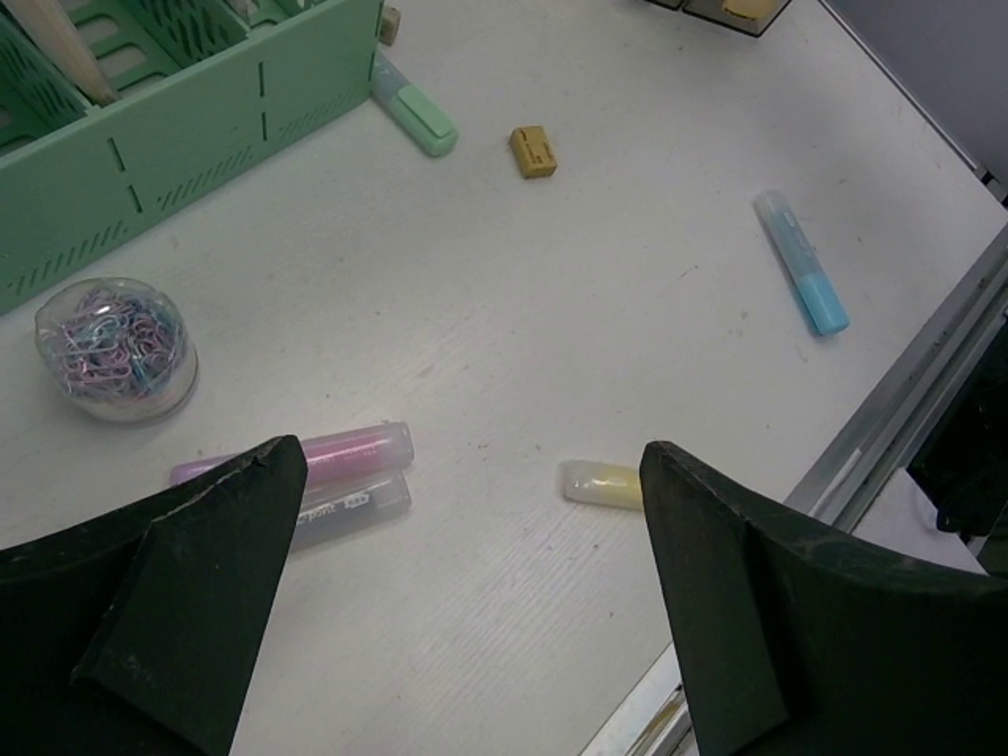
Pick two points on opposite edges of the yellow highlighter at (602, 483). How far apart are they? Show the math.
Real size ≈ 2.5 cm
Endpoints: (599, 505), (605, 463)
Size in the image = √((605 − 599)² + (505 − 463)²) = 42 px
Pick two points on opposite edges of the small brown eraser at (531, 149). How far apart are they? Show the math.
Real size ≈ 3.6 cm
Endpoints: (523, 127), (542, 177)
Size in the image = √((542 − 523)² + (177 − 127)²) = 53 px
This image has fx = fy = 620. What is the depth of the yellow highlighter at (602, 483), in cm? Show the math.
Distance from the camera = focal length × real size ÷ size in the image = 620 × 2.5 ÷ 42 = 36.9 cm
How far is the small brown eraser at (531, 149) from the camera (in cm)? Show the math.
Distance from the camera = focal length × real size ÷ size in the image = 620 × 3.6 ÷ 53 = 42.1 cm
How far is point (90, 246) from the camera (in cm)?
30.9
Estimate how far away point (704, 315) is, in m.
0.428
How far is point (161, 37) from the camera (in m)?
0.352
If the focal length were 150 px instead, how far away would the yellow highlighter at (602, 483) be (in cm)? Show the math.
Distance from the camera = focal length × real size ÷ size in the image = 150 × 2.5 ÷ 42 = 8.9 cm
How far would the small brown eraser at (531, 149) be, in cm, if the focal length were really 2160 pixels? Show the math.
Distance from the camera = focal length × real size ÷ size in the image = 2160 × 3.6 ÷ 53 = 146.7 cm
